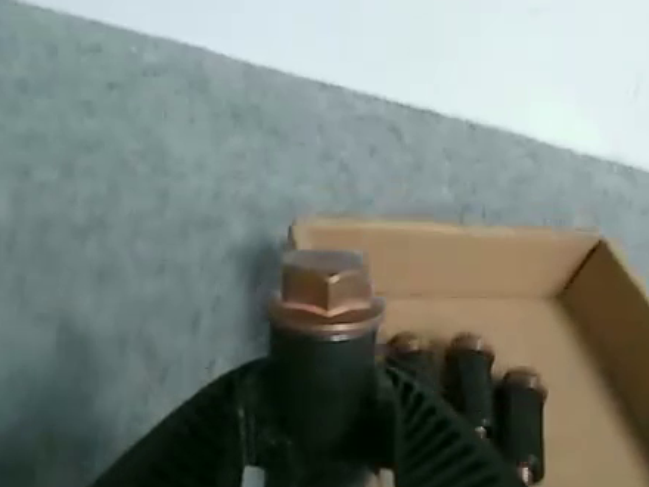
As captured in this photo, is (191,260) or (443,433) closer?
(443,433)

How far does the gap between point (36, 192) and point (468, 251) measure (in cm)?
19.9

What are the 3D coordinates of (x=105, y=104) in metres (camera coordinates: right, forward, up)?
(-0.123, 0.383, 0.078)

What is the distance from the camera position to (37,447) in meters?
0.220

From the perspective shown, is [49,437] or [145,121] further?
[145,121]

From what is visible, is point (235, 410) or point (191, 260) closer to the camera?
point (235, 410)

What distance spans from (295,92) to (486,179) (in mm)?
139

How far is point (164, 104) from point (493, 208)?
20.6 centimetres

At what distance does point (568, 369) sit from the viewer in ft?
0.999

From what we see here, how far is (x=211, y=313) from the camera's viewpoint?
0.923 ft

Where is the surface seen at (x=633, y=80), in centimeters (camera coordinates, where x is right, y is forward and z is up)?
(20.5, 43.5, 10.8)

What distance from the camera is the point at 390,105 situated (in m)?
0.454

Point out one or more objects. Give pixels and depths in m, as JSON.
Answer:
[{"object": "box", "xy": [457, 260], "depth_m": 0.298}]

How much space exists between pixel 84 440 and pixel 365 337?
5.89 inches

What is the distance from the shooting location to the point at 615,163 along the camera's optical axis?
1.591 ft

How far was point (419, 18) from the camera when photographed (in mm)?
415

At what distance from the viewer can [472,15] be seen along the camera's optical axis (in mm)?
412

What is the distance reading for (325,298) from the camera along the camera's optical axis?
0.362 ft
